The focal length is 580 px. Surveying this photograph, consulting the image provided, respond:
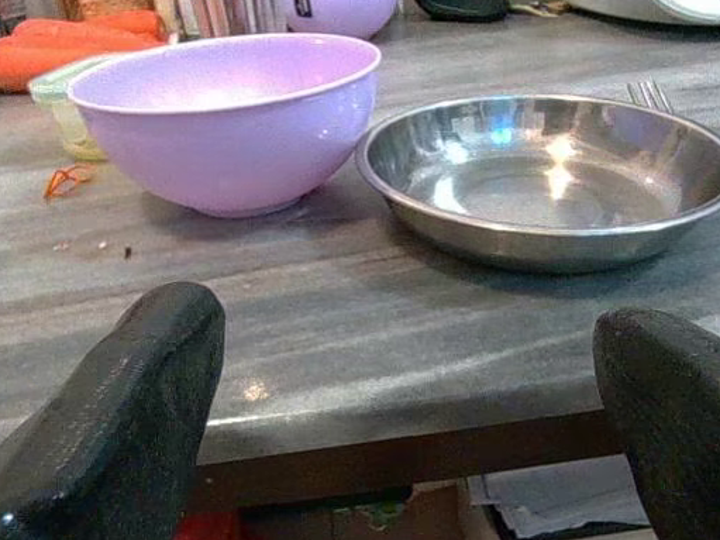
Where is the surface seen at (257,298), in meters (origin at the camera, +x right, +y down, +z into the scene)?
(-0.039, 0.011, 0.216)

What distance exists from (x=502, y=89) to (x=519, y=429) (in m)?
0.314

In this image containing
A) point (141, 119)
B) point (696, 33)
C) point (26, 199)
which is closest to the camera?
point (141, 119)

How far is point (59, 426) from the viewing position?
0.061 metres

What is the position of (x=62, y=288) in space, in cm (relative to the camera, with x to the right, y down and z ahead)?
(-12.0, 0.7, 23.2)

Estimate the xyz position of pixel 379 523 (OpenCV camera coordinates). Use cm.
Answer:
(3.1, 41.1, 91.4)

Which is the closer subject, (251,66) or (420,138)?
(420,138)

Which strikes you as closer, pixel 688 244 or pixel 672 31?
pixel 688 244

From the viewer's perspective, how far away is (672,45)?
1.666ft

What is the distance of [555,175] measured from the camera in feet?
0.907

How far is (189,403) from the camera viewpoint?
0.269 feet

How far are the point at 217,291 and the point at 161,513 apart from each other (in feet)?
0.502

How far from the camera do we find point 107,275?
0.777ft

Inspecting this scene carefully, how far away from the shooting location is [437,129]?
285 mm

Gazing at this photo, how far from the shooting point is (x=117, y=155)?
0.242 meters

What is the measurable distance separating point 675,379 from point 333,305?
14.2 cm

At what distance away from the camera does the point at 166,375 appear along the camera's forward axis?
74mm

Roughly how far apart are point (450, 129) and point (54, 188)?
8.52 inches

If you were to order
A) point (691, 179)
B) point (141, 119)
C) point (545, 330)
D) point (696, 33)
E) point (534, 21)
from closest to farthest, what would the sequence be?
1. point (545, 330)
2. point (141, 119)
3. point (691, 179)
4. point (696, 33)
5. point (534, 21)

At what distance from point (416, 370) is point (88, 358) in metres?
0.118

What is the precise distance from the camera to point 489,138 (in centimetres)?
29.1

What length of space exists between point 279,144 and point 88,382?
17.0 centimetres
